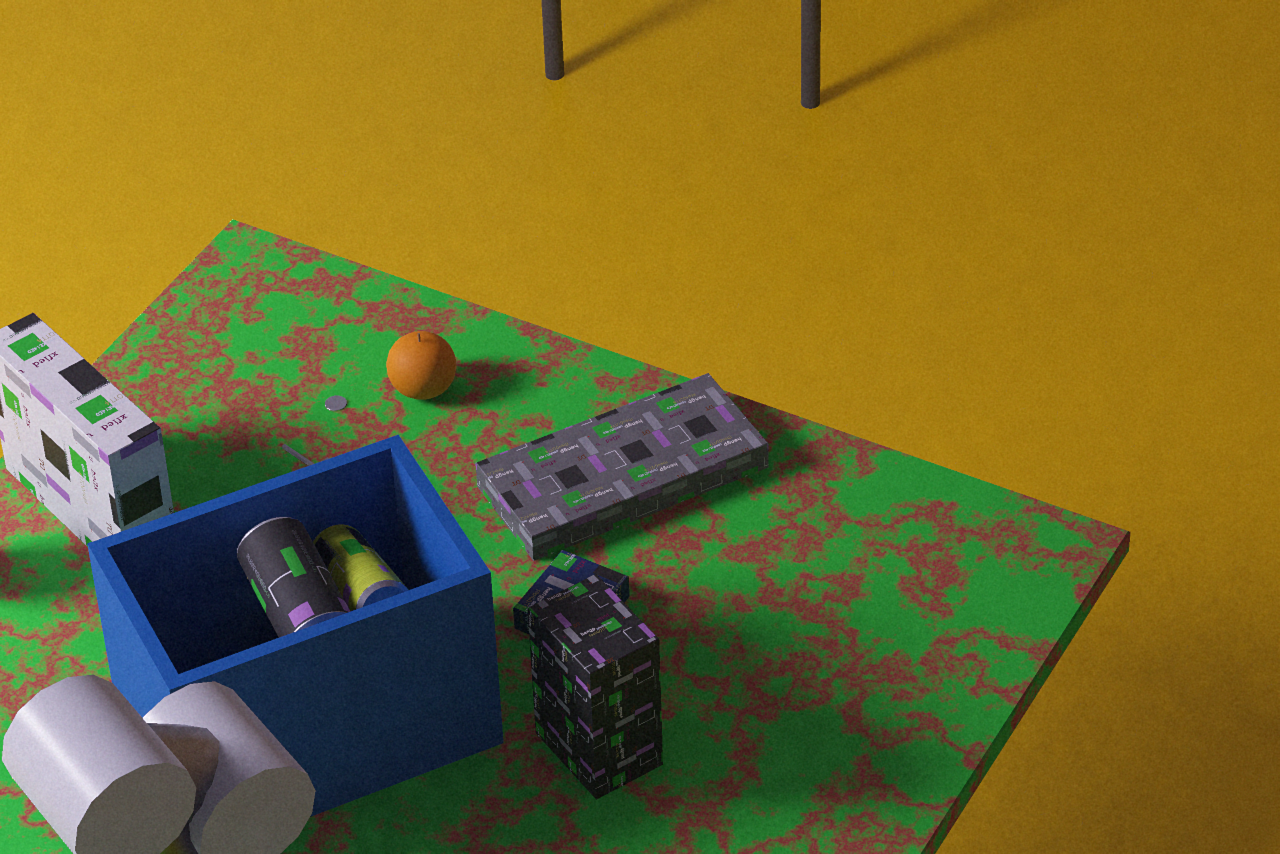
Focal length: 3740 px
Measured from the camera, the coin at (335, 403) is 3.75 m away.
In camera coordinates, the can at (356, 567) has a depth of 3.32 m.
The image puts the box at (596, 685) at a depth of 3.25 m.
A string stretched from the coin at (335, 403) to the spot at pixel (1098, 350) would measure 1.56 m.
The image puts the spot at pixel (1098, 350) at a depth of 5.00 m.
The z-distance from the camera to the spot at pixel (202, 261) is 3.92 m.
